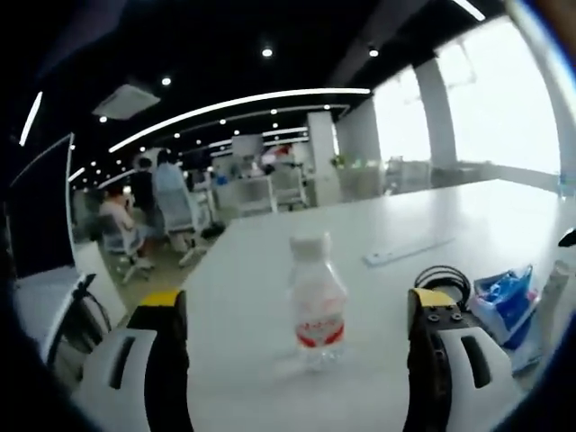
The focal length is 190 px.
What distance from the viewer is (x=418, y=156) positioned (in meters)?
2.777

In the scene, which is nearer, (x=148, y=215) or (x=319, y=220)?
(x=319, y=220)

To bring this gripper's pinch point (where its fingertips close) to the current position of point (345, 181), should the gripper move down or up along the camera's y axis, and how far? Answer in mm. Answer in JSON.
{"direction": "up", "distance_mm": 352}

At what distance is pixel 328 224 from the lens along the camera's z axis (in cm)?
69.8

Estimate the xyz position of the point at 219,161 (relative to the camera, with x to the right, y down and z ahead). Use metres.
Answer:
(-1.932, -1.254, 4.461)

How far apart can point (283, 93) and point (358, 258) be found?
13.015 ft

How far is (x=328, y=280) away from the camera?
0.149 meters

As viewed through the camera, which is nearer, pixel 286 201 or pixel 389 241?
pixel 389 241

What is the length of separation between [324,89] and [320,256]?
4.240 metres

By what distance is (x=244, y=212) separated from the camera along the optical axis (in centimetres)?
229.5

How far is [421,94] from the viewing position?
2204 millimetres

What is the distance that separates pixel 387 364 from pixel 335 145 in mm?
5751

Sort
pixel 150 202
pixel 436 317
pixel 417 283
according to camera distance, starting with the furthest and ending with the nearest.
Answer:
pixel 150 202 > pixel 417 283 > pixel 436 317

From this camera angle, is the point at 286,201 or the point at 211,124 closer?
the point at 286,201

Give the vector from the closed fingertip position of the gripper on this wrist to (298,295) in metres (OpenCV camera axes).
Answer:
(0.005, 0.019, 0.022)

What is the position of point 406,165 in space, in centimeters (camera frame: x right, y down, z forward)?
(158.1, -65.7, 235.2)

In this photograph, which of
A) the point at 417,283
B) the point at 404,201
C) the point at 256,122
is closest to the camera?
the point at 417,283

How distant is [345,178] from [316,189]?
117.5 centimetres

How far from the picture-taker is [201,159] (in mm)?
2878

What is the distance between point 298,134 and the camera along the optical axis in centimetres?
544.5

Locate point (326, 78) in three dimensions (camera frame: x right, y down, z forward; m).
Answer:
(0.639, -2.760, 3.266)

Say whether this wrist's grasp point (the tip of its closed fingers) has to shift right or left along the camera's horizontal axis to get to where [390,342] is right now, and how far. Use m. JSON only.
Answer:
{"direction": "right", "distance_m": 0.127}

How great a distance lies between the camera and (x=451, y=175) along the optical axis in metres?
1.845

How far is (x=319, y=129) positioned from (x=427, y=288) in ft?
18.196

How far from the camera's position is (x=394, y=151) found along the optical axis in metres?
3.503

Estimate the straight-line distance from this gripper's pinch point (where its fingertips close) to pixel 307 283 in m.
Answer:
0.025

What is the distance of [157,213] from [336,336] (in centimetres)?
306.0
